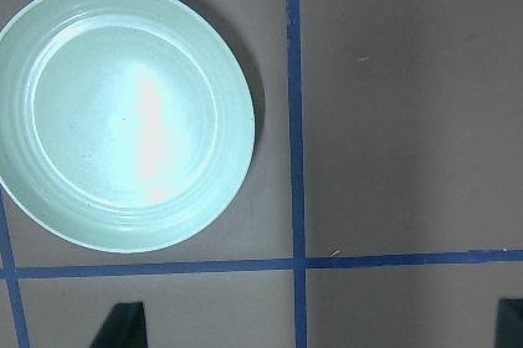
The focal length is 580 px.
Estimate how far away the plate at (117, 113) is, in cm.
40.3
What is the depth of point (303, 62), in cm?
42.7
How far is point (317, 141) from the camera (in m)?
0.445
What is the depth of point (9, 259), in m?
0.477
